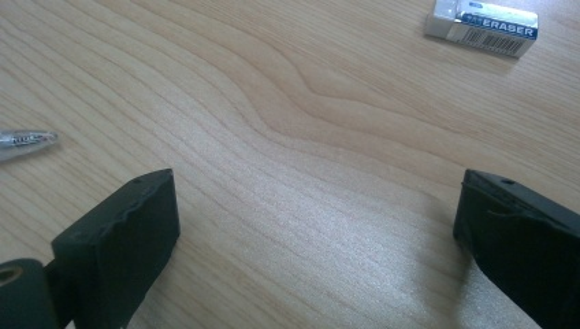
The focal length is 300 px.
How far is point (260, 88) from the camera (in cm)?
12.5
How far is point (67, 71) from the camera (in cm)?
13.0
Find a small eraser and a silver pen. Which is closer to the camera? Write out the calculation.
Small eraser: at (491, 28), depth: about 12.7 cm
Silver pen: at (21, 141), depth: about 10.6 cm
Comparison: 10.6 < 12.7
Closer to the camera: silver pen
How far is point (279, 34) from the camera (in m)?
0.14
